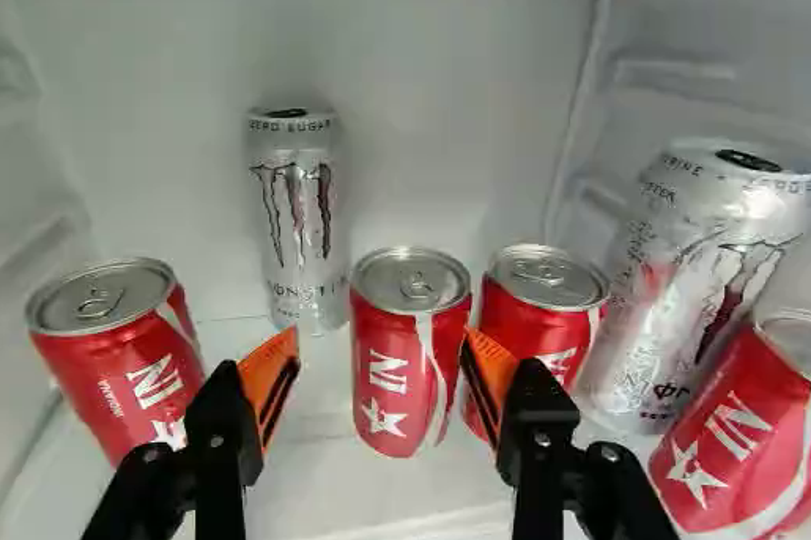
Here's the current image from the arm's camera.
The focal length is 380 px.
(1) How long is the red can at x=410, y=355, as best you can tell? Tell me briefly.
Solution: Best guess, 10.8 centimetres.
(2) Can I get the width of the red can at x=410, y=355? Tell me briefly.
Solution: It measures about 5.0 centimetres.
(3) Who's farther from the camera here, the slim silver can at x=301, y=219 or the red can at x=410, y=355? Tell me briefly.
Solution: The slim silver can is more distant.
